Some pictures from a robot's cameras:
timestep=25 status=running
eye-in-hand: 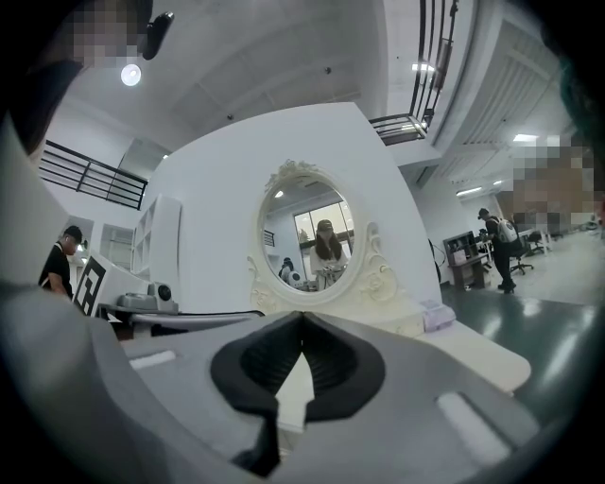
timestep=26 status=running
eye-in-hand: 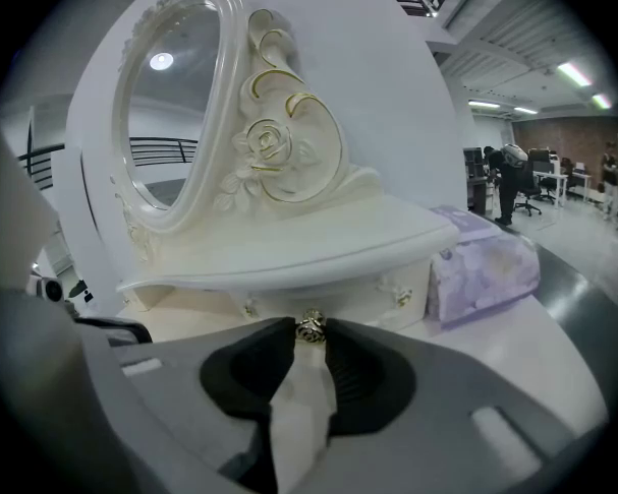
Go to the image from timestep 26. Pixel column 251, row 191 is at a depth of 0.21 metres.
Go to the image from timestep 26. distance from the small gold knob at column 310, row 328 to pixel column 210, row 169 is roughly 0.24 metres
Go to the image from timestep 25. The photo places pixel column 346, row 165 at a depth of 0.64 metres.
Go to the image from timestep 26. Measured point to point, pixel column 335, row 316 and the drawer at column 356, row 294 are 0.03 metres apart.
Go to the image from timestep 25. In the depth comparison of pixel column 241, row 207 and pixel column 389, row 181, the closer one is pixel column 389, row 181.
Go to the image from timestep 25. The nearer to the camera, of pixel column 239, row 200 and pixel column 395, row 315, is pixel column 395, row 315.
